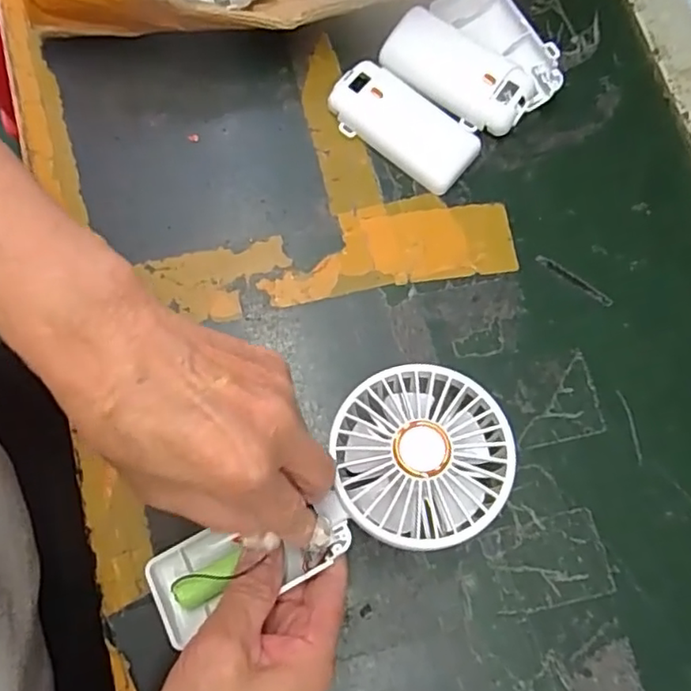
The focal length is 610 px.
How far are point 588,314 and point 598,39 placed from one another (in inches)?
7.41

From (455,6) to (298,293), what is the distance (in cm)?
21.4

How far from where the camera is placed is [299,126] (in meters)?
0.38

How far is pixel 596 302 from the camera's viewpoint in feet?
1.18

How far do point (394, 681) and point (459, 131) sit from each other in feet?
1.03

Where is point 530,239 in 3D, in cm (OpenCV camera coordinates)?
(11.2, -6.4, 36.8)

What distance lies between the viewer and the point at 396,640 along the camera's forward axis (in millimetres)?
308

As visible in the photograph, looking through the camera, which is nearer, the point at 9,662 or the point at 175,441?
the point at 175,441

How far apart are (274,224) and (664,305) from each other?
236 millimetres

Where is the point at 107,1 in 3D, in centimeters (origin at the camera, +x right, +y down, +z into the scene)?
(-13.2, -19.1, 34.3)

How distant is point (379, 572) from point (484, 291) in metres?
0.17

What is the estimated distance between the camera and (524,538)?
1.061 feet

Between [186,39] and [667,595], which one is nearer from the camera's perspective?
[667,595]

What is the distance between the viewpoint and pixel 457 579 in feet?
1.04

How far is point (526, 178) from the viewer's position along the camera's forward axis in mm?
379

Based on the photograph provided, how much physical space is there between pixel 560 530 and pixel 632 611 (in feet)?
0.18

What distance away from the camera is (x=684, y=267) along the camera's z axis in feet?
1.19

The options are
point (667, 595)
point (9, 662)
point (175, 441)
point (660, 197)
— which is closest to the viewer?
point (175, 441)

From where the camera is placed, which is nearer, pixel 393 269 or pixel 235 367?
pixel 235 367

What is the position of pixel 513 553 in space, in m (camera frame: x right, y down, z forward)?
(0.090, 0.111, 0.322)

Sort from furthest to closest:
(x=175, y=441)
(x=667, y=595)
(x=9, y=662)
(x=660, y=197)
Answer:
1. (x=660, y=197)
2. (x=667, y=595)
3. (x=9, y=662)
4. (x=175, y=441)

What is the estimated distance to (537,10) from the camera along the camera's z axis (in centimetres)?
40.5

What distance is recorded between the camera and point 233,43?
1.278 feet
